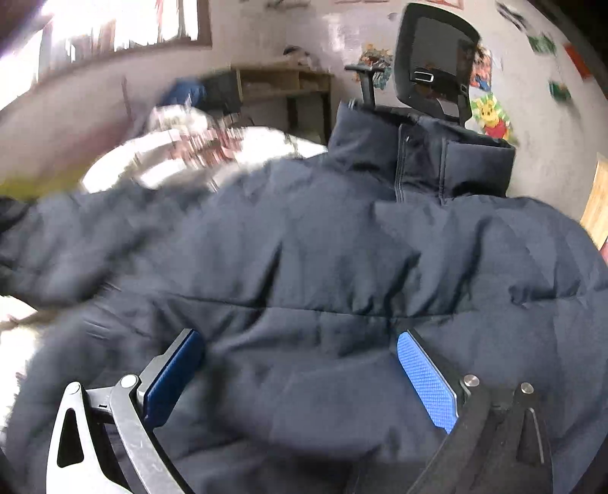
Tell me the distance from the camera to the point at (201, 347). (Unit: cm) Return JSON.

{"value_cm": 10.7}

Give me the range from the camera to the point at (398, 439). (Unit: cm) Return JSON.

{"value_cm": 8.0}

Let me know the depth of the point at (182, 227). (Unit: cm) Return JSON.

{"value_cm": 19.6}

How far off is the point at (319, 332) from whoever took this picture? (Unit: cm) Return JSON.

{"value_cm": 12.1}

Which has more distance from the camera: the point at (186, 398) or the point at (130, 114)? Return JSON.

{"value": "point at (130, 114)"}

From where this photo was taken, how far away is the point at (239, 346)? (Unit: cm) Return JSON.

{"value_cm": 11.9}

